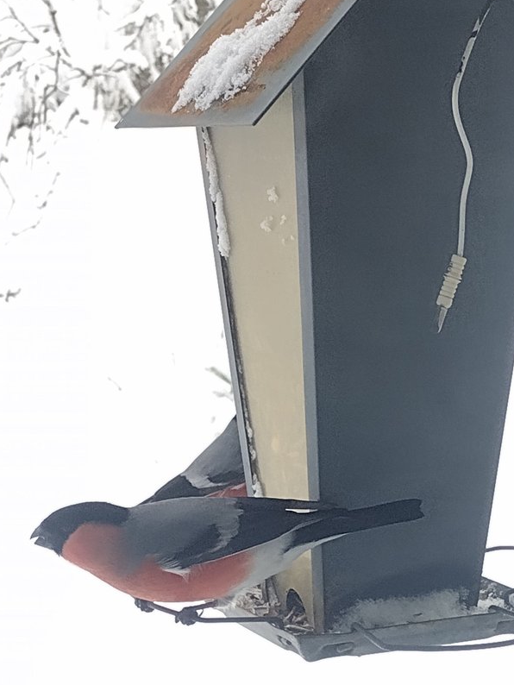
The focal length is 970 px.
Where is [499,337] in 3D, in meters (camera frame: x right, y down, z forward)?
(0.23, 0.00, 0.91)

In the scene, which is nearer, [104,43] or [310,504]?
[310,504]

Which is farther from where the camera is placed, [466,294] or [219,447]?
[219,447]

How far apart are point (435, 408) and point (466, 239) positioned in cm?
16

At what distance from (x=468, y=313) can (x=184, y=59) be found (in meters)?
0.38

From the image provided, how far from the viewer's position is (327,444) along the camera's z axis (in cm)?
86

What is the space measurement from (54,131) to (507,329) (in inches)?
57.8

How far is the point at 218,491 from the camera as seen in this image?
3.45 ft

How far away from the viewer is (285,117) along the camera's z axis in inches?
31.7

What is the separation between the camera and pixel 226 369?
6.93 feet

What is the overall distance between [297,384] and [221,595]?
8.0 inches

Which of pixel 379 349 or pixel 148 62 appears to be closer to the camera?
pixel 379 349

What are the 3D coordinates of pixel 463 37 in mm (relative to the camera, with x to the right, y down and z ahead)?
(174, -257, 820)

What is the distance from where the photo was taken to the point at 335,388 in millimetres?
847

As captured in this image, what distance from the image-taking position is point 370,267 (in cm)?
83

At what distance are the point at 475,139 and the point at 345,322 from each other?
20 cm

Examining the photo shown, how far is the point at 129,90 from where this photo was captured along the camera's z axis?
2.12m

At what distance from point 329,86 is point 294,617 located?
1.64ft

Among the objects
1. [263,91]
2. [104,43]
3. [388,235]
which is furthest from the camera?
[104,43]

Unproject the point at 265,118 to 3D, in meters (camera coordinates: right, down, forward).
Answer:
(0.01, -0.19, 0.84)

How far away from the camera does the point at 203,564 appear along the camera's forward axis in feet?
2.76

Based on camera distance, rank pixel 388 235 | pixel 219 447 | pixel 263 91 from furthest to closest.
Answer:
pixel 219 447 → pixel 388 235 → pixel 263 91

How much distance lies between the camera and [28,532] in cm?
160
